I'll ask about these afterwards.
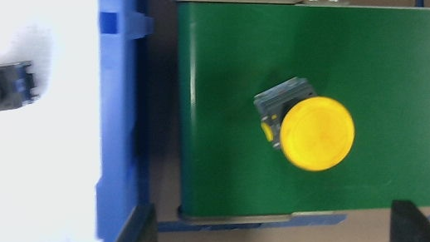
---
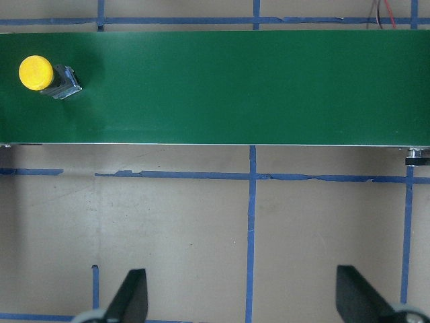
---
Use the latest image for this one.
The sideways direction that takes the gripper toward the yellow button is left.
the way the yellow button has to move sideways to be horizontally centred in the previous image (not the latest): left.
